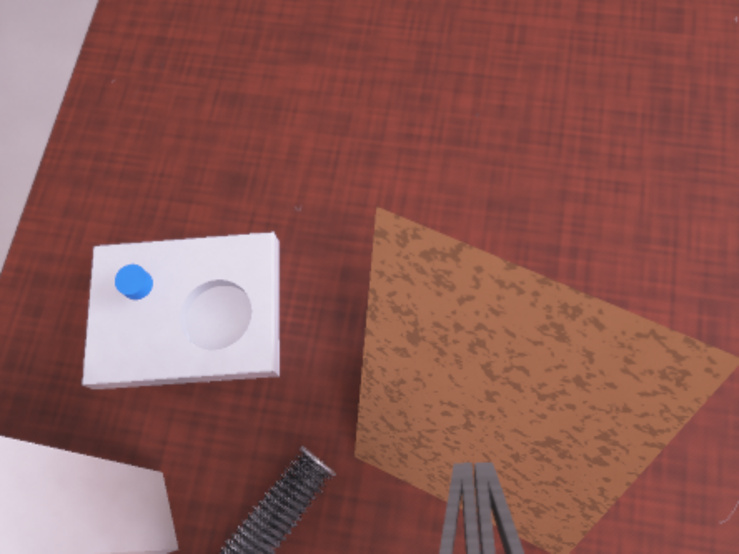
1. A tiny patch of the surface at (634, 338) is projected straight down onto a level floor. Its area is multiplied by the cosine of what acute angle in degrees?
72 deg
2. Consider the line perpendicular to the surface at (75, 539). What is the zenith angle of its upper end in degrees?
90 deg
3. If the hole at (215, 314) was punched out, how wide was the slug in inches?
1 in
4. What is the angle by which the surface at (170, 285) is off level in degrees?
0 deg
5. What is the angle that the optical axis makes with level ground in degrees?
71 deg
